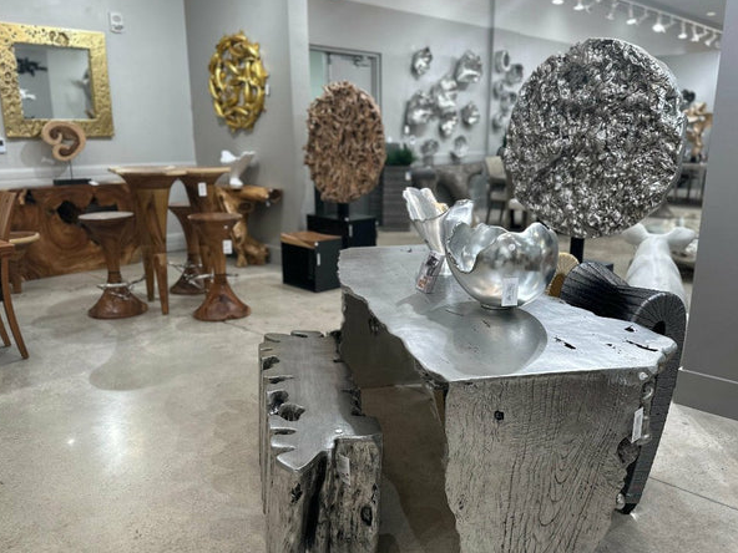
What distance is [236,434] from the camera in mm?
2520

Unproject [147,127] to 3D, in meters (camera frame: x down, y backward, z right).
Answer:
(-1.46, -5.92, -2.16)

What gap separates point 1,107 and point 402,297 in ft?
15.0

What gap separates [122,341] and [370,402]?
1.69m

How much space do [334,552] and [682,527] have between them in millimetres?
1130

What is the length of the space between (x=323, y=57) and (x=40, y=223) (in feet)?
12.2

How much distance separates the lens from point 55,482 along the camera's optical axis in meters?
2.19

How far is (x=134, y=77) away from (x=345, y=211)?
2587 mm

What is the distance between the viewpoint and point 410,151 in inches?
301

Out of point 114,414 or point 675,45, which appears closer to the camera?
point 114,414

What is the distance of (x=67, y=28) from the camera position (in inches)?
208

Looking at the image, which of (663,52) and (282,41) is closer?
(282,41)

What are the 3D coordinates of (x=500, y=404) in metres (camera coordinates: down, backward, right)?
(0.30, -1.38, 0.31)

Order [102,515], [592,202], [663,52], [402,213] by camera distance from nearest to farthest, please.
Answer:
[102,515] < [592,202] < [402,213] < [663,52]

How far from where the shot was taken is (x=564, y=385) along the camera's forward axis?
1392 mm

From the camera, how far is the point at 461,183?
7.85 m

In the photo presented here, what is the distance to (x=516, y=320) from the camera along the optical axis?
179cm

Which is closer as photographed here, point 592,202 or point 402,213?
point 592,202

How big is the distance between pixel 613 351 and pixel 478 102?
798 centimetres

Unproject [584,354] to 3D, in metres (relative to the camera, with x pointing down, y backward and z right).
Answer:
(0.20, -1.49, 0.55)

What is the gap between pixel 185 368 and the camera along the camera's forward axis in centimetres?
322

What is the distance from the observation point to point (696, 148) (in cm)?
838

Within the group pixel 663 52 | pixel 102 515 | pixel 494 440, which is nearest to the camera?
pixel 494 440
